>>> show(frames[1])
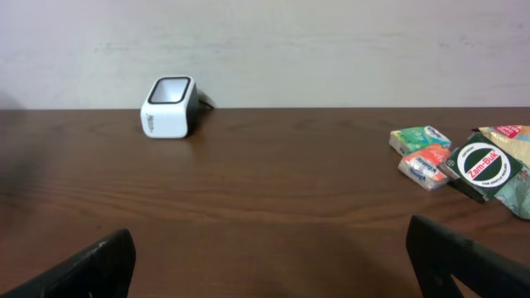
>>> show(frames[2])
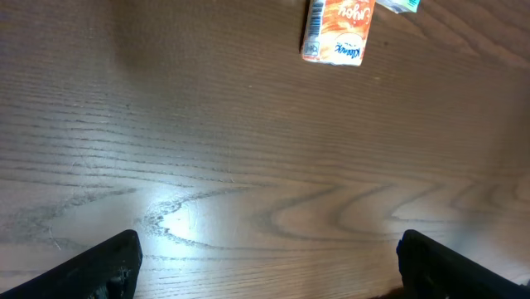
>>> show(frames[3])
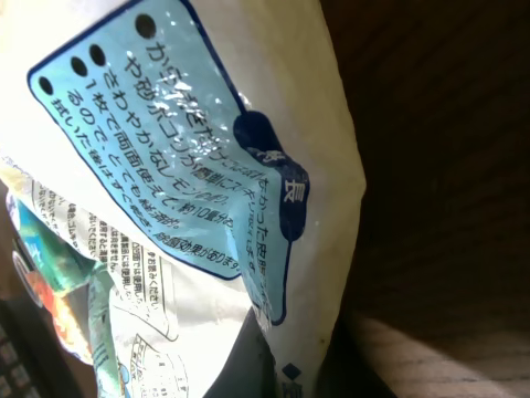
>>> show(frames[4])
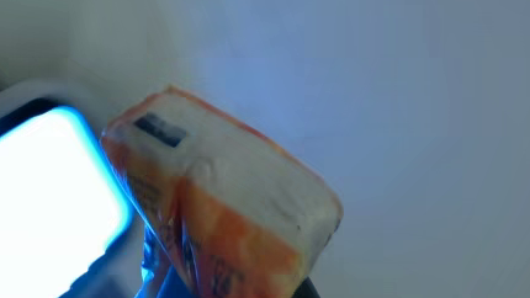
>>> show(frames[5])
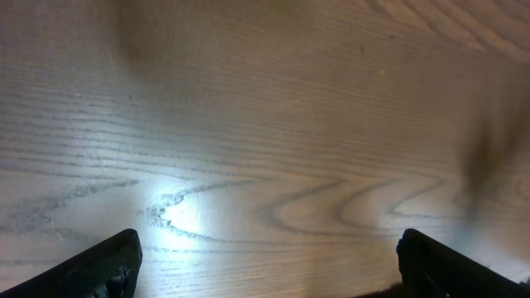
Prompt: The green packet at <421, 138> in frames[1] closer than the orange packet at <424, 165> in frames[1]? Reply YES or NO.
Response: NO

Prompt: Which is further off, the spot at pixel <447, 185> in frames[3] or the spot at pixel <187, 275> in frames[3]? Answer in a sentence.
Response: The more distant is the spot at pixel <187, 275> in frames[3].

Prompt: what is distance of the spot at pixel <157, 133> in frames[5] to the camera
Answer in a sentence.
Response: The camera is 222 millimetres from the spot at pixel <157, 133> in frames[5].

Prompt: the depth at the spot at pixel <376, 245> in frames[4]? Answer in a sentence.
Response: It's roughly 236 millimetres from the lens.

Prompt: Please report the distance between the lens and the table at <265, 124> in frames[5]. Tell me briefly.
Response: Roughly 256 millimetres from the viewpoint.

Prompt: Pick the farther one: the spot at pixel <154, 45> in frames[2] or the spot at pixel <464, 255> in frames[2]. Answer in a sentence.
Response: The spot at pixel <464, 255> in frames[2] is more distant.

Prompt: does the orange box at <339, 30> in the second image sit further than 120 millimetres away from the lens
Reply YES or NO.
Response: YES

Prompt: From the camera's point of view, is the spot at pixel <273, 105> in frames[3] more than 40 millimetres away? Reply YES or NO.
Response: YES

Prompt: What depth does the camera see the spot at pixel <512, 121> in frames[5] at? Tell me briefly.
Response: Approximately 418 millimetres.

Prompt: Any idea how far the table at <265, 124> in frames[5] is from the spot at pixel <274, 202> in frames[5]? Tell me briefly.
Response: Estimated: 90 millimetres.

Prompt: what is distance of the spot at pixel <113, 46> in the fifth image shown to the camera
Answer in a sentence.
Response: I'd say 189 millimetres.

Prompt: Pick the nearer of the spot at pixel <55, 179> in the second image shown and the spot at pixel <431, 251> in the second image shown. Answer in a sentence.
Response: The spot at pixel <431, 251> in the second image shown is closer.

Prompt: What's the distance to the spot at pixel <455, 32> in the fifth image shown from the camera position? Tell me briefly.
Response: About 309 millimetres from the camera.

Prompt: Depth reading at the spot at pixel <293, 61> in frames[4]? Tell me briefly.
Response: 190 millimetres.

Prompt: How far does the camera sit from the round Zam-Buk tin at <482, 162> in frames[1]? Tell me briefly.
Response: Depth: 327 millimetres.

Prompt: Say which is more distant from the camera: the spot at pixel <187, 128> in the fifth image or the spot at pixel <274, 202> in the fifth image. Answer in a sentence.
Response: The more distant is the spot at pixel <274, 202> in the fifth image.

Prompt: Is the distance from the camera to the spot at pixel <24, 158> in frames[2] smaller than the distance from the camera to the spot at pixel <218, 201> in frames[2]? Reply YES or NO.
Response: YES

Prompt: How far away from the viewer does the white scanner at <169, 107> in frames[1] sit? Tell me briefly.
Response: Roughly 479 millimetres.

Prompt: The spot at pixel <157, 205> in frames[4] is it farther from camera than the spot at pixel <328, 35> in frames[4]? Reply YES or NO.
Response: NO

